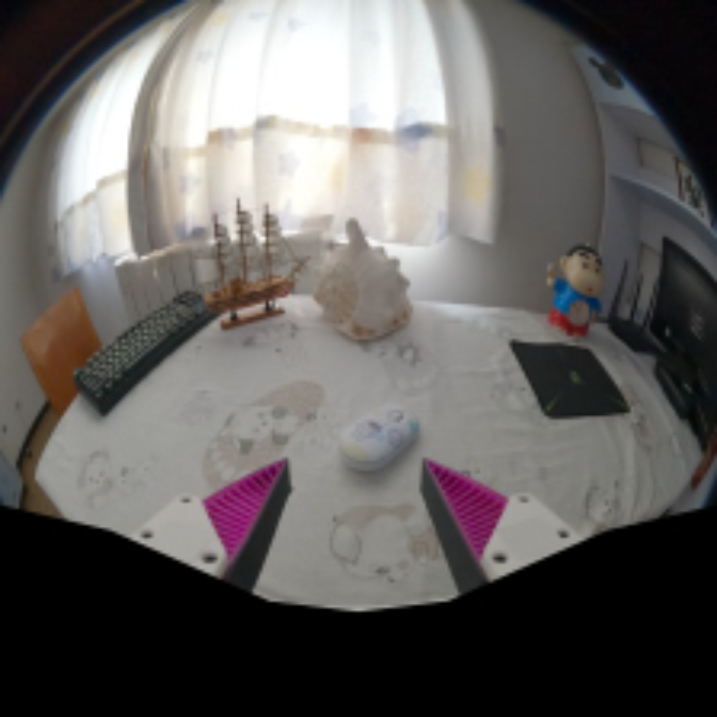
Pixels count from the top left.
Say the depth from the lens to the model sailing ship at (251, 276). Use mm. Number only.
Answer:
490
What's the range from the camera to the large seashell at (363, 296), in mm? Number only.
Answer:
457
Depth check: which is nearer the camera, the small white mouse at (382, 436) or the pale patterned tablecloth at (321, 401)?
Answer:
small white mouse
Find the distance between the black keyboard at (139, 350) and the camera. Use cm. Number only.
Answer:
36.2
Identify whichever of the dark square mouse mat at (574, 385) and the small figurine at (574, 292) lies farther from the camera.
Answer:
small figurine
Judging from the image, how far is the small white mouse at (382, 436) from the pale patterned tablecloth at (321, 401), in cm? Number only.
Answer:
10.8
